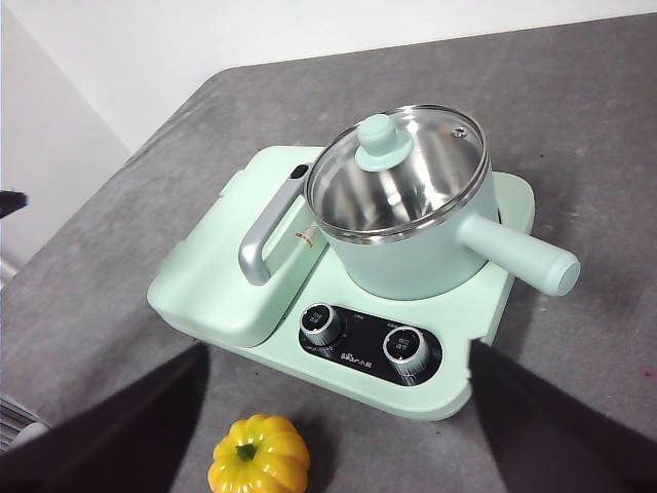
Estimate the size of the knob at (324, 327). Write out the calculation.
Physical size ≈ 3.9 cm
Opposite edges: (305, 309), (335, 338)
Apparent size = √((335 - 305)² + (338 - 309)²) = 42 px
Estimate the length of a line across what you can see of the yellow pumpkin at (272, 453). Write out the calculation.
Physical size ≈ 7.9 cm
Opposite edges: (214, 453), (308, 453)
Apparent size = 308 - 214 = 94 px
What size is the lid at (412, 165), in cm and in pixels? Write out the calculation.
Physical size ≈ 15.1 cm
Opposite edges: (313, 212), (481, 133)
Apparent size = √((481 - 313)² + (212 - 133)²) = 186 px
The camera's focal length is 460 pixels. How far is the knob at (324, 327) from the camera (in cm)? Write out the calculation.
Distance = focal length · physical size / apparent size = 460 · 3.9 / 42 = 42.7 cm
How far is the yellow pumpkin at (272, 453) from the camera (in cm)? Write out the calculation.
Distance = focal length · physical size / apparent size = 460 · 7.9 / 94 = 38.7 cm
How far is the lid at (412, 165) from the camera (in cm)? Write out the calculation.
Distance = focal length · physical size / apparent size = 460 · 15.1 / 186 = 37.3 cm
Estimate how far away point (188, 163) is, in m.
0.850
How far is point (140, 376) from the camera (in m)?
0.545
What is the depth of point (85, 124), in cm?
139.3
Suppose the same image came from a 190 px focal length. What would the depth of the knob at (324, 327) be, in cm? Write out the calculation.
Distance = focal length · physical size / apparent size = 190 · 3.9 / 42 = 17.6 cm
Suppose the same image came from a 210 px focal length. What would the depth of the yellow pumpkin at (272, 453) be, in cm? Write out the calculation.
Distance = focal length · physical size / apparent size = 210 · 7.9 / 94 = 17.6 cm
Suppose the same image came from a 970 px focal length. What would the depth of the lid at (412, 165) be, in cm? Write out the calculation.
Distance = focal length · physical size / apparent size = 970 · 15.1 / 186 = 78.7 cm
